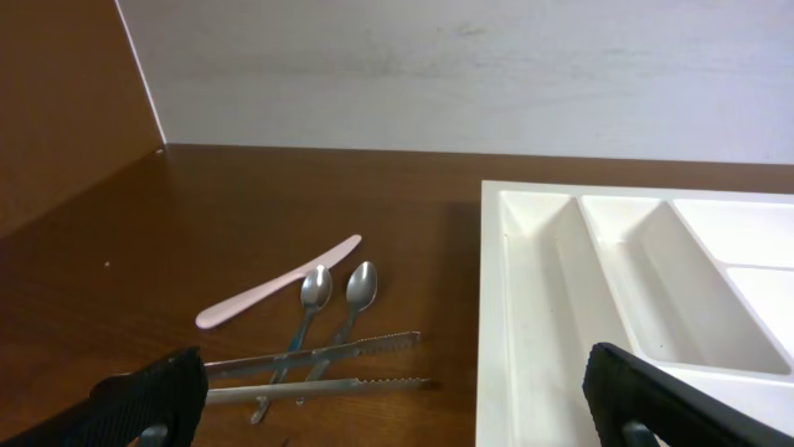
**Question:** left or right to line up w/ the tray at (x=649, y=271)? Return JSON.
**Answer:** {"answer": "right"}

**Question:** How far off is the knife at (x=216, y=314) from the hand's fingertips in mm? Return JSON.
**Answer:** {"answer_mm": 298}

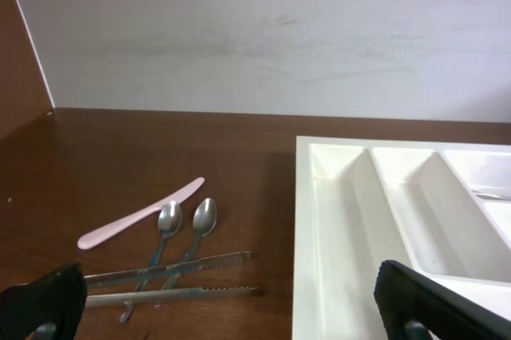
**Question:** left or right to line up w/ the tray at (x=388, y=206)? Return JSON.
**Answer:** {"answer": "right"}

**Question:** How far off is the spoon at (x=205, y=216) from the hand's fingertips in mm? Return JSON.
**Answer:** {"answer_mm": 258}

